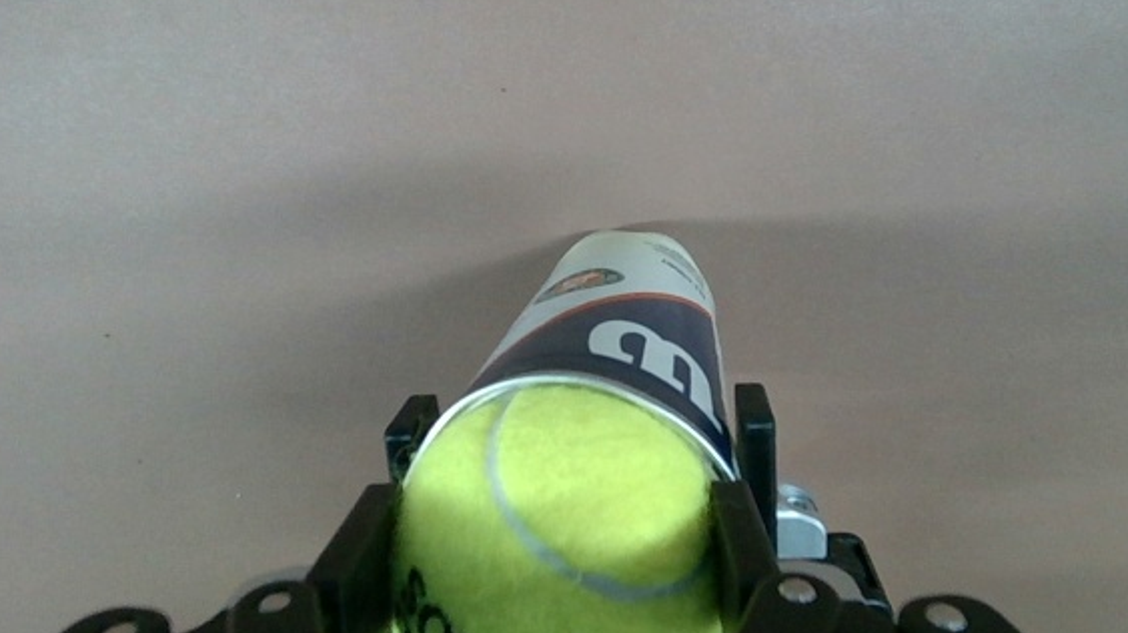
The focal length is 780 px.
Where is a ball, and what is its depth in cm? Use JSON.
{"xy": [555, 587], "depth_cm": 12.2}
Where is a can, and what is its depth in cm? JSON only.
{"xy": [618, 323], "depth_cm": 17.5}
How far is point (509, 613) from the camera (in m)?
0.123
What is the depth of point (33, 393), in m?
0.399
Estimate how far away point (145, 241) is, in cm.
37.6
